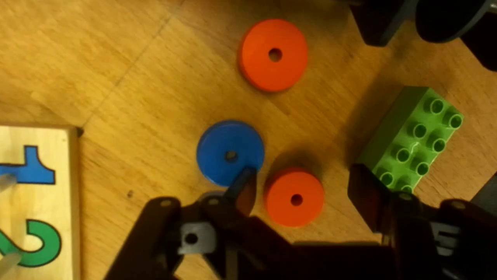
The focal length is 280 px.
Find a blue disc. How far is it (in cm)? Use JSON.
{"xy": [218, 153], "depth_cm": 15.1}
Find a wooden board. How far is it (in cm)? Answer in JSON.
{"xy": [42, 202], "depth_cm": 13.9}
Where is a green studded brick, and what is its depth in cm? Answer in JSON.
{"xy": [411, 144], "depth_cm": 15.3}
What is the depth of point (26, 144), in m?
0.132
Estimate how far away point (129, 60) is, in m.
0.142
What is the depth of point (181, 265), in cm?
17.2
